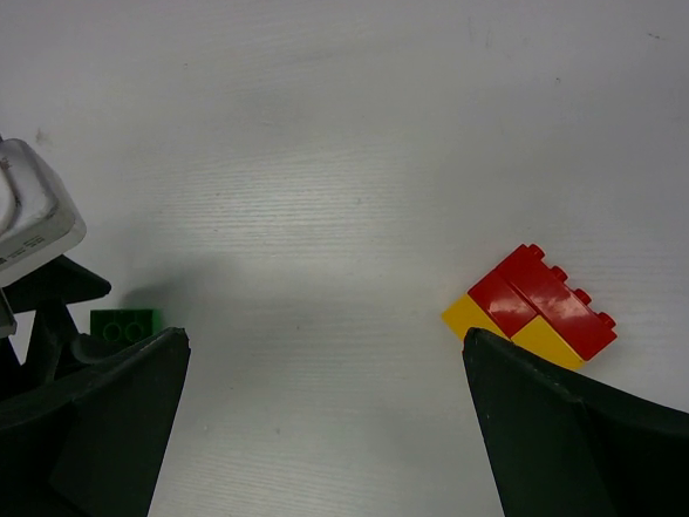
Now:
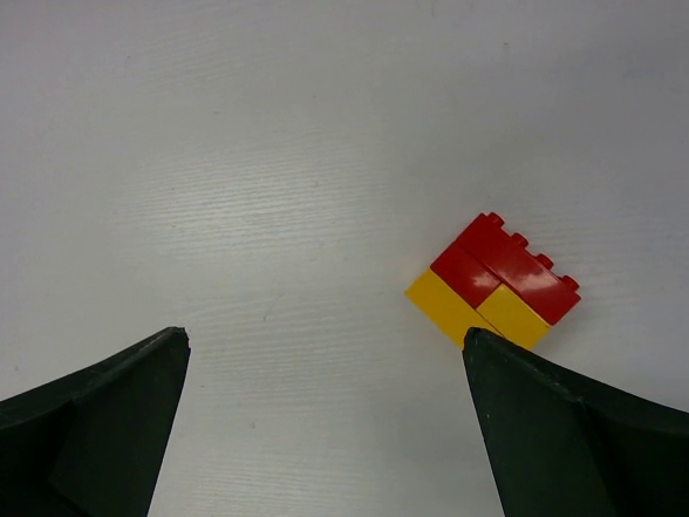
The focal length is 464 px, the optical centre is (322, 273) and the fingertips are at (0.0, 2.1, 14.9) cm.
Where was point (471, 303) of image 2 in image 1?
[506, 332]
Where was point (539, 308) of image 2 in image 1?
[574, 343]
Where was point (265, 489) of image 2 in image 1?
[284, 494]
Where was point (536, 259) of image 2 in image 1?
[573, 293]
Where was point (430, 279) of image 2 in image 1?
[467, 304]
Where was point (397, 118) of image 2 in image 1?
[443, 144]
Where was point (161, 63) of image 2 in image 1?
[216, 73]
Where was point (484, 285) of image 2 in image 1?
[520, 315]
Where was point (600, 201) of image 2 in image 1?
[641, 241]
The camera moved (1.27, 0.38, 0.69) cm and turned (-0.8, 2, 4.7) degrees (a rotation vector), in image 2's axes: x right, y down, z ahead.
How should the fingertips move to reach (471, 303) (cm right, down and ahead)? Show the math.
Match in image 1: (506, 332)
Lens distortion: small
With the camera's turn undone = (506, 332) rotated by (0.8, -2, -4.7) degrees = (491, 310)
Disparity in x = 491 − 471 = 20 px
Pixels from centre = 491 − 322 = 169 px
Depth = (focal length × move right − pixels from centre × move ahead) / disparity = (464 × 1.27 − 169 × 0.69) / 20 = (589.28 − 116.61) / 20 = 472.67 / 20 = 23.6 cm
Right of the camera = (x − centre x) × depth / focal length = (471 − 322) × 23.6 / 464 = 7.6 cm
Down from the camera = (y − centre y) × depth / focal length = (303 − 273) × 23.6 / 464 = 1.5 cm
From the fingertips = (right, down, depth) − fingertips = (7.6, 1.5, 23.6) − (0.0, 2.1, 14.9) = (7.6, -0.6, 8.7) cm
Would the fingertips close on that exact spot? no
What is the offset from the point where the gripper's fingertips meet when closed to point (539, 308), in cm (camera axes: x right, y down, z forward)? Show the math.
Match in image 1: (574, 343)
Lens distortion: small
With the camera's turn undone = (574, 343) rotated by (0.8, -2, -4.7) degrees = (558, 315)
Disparity in x = 558 − 539 = 19 px
Pixels from centre = 558 − 322 = 236 px
Depth = (focal length × move right − pixels from centre × move ahead) / disparity = (464 × 1.27 − 236 × 0.69) / 19 = (589.28 − 162.84) / 19 = 426.44 / 19 = 22.4 cm
Right of the camera = (x − centre x) × depth / focal length = (539 − 322) × 22.4 / 464 = 10.5 cm
Down from the camera = (y − centre y) × depth / focal length = (308 − 273) × 22.4 / 464 = 1.7 cm
From the fingertips = (right, down, depth) − fingertips = (10.5, 1.7, 22.4) − (0.0, 2.1, 14.9) = (10.5, -0.4, 7.5) cm
Would the fingertips close on that exact spot? no
